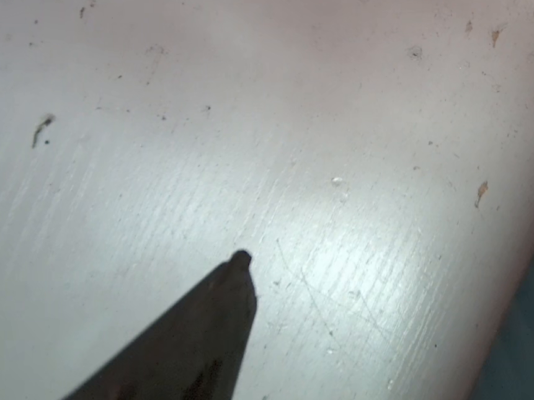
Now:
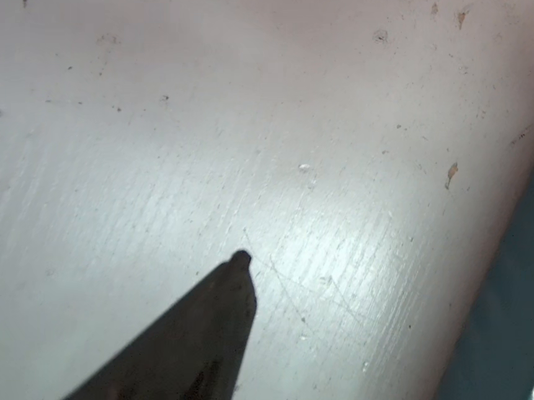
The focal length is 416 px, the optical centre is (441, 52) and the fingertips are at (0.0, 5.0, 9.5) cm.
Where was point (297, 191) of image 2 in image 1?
[329, 204]
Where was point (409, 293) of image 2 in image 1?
[436, 312]
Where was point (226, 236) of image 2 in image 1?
[260, 246]
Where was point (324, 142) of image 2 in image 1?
[356, 156]
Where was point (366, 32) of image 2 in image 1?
[401, 48]
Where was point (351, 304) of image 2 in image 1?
[378, 319]
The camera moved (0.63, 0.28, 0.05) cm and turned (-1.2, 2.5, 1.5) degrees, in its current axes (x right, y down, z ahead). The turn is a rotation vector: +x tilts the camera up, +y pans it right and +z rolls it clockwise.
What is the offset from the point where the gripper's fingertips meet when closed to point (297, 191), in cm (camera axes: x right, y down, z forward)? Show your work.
Same point in image 1: (329, 204)
Lens distortion: small
With the camera's turn undone = (329, 204) rotated by (1.2, -2.5, -1.5) degrees = (314, 199)
Shift in x = 314 - 297 = 17 px
Pixels from centre = 314 - 441 = -127 px
Depth = (focal length · move right - pixels from centre · move ahead) / shift = (416 · 0.63 - (-127) · 0.05) / 17 = (262.08 - (-6.35)) / 17 = 268.43 / 17 = 15.8 cm
Right of the camera ≈ -5.5 cm
Down from the camera ≈ 5.0 cm
From the fingertips = (right, down, depth) - fingertips = (-5.5, 5.0, 15.8) - (0.0, 5.0, 9.5) = (-5.5, 0.0, 6.3) cm
Would the fingertips close on that exact spot? no
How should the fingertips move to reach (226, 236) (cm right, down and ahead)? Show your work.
Same point in image 1: (260, 246)
Lens distortion: small
With the camera's turn undone = (260, 246) rotated by (1.2, -2.5, -1.5) degrees = (245, 244)
Shift in x = 245 - 226 = 19 px
Pixels from centre = 245 - 441 = -196 px
Depth = (focal length · move right - pixels from centre · move ahead) / shift = (416 · 0.63 - (-196) · 0.05) / 19 = (262.08 - (-9.8)) / 19 = 271.88 / 19 = 14.3 cm
Right of the camera ≈ -7.4 cm
Down from the camera ≈ 5.9 cm
From the fingertips = (right, down, depth) - fingertips = (-7.4, 5.9, 14.3) - (0.0, 5.0, 9.5) = (-7.4, 0.9, 4.8) cm
Would the fingertips close on that exact spot? no
